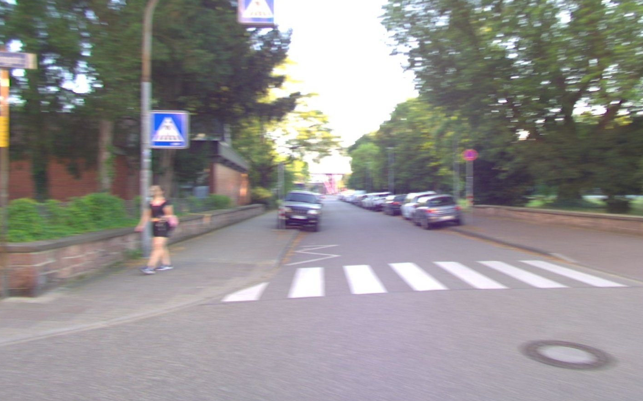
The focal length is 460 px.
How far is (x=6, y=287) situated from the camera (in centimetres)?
669

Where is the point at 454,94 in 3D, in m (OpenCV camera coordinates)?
(6.48, -5.03, 21.74)

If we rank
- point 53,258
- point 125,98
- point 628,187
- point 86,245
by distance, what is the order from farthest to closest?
point 628,187 → point 125,98 → point 86,245 → point 53,258

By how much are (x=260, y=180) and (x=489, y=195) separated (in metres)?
26.6

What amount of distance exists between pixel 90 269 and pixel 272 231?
11.2 m

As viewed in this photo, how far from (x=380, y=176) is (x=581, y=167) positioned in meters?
43.2

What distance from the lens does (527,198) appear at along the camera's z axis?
2924 cm

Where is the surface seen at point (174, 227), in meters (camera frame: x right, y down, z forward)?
(-2.89, 0.52, 9.33)

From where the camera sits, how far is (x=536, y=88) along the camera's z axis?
58.3 ft

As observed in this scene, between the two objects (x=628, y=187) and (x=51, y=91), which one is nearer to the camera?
(x=51, y=91)

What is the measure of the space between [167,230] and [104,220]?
6.20 feet

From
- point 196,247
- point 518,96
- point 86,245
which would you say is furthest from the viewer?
point 518,96

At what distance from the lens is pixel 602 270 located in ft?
28.6

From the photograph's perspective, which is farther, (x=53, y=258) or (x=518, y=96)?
(x=518, y=96)

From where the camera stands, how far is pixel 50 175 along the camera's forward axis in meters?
19.8

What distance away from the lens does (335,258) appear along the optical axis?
37.4 feet

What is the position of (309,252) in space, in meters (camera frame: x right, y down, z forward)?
(-0.31, 1.41, 12.94)

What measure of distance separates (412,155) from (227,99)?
1230 inches

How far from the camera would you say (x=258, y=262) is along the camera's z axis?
10.3 metres

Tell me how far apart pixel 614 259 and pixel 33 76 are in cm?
1440

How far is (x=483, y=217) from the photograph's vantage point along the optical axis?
2395cm

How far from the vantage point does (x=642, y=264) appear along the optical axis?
28.6 feet

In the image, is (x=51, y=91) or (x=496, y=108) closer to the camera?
(x=51, y=91)
